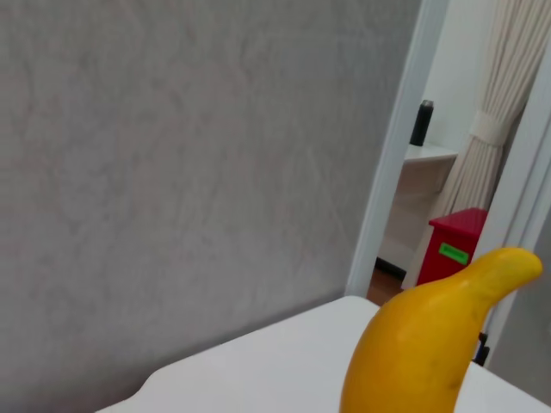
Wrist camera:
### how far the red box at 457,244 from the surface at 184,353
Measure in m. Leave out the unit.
1.531

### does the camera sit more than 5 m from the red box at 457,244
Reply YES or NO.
NO

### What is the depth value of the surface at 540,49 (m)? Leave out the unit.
2.004

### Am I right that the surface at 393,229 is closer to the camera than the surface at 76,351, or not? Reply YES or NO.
NO

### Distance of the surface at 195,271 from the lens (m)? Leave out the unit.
0.602

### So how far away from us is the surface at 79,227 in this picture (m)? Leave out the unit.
0.472

